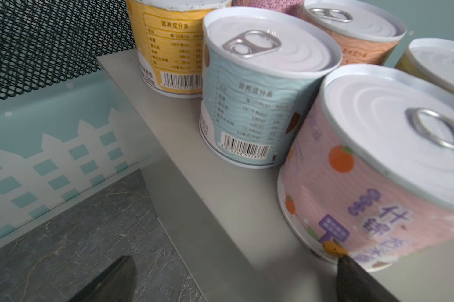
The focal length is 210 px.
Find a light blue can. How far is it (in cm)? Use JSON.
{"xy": [269, 59], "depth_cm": 9.6}
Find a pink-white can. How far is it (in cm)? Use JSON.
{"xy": [401, 170], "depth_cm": 6.2}
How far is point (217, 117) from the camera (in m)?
0.11
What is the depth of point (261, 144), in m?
0.12
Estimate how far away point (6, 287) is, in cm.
35.5
